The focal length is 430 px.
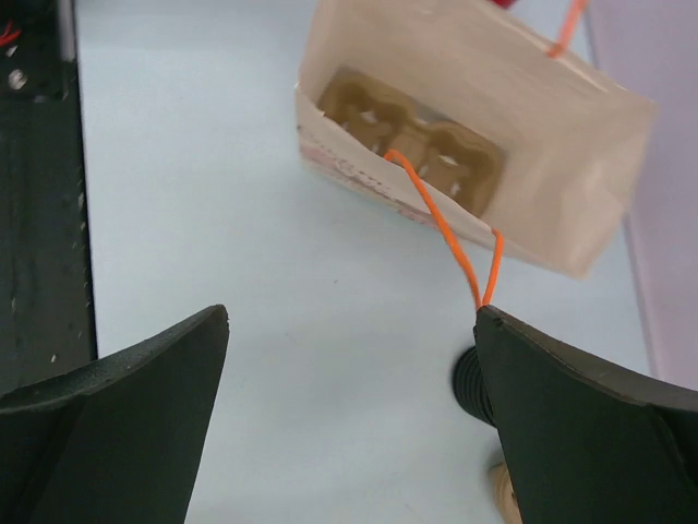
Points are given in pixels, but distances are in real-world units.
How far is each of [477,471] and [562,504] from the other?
47.7 cm

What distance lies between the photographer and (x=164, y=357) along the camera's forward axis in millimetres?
100

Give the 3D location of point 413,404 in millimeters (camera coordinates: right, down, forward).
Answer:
(70, 162, 497)

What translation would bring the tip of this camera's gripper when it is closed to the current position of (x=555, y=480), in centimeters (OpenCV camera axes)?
(4.5, 3.0, -5.9)

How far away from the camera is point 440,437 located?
0.502 metres

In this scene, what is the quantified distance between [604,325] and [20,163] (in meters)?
0.727

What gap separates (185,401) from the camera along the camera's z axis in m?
0.112

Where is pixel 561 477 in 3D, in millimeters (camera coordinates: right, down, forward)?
(43, 45, 88)

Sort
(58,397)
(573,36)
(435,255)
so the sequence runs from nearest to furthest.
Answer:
(58,397) → (435,255) → (573,36)

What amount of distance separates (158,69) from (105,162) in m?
0.120

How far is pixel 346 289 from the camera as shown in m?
0.492

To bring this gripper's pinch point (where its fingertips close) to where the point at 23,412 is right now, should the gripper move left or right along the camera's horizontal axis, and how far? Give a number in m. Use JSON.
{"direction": "left", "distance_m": 0.045}

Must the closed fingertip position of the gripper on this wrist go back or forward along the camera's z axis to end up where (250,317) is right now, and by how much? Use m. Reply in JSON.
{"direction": "forward", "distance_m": 0.308}

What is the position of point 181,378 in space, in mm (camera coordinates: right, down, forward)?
(-44, 29, 109)

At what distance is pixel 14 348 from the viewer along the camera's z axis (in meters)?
0.389

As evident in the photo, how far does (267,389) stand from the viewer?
0.453 meters

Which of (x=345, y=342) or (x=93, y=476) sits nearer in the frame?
(x=93, y=476)

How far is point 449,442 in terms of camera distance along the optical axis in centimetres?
50.4

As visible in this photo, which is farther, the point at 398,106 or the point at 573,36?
the point at 573,36

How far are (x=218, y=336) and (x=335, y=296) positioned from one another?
0.350m

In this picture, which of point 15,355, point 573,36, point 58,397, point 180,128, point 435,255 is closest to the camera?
point 58,397

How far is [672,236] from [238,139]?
602mm

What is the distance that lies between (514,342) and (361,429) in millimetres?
399

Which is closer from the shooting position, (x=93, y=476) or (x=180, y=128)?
(x=93, y=476)

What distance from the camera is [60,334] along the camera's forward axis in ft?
1.316

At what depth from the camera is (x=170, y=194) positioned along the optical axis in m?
0.450

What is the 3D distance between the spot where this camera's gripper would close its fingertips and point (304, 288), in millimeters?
333
